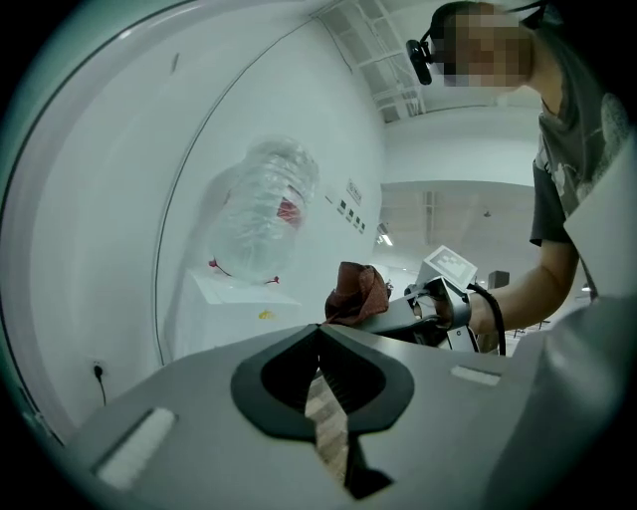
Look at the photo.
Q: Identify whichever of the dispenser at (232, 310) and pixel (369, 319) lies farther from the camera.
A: the dispenser at (232, 310)
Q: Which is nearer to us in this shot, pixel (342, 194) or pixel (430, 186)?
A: pixel (342, 194)
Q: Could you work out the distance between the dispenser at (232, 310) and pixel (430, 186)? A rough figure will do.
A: 195 cm
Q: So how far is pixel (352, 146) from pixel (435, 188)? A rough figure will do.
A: 105 cm
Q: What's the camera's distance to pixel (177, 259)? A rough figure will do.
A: 38 cm
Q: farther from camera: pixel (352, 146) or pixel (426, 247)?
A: pixel (426, 247)
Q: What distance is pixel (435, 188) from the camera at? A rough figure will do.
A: 133 cm
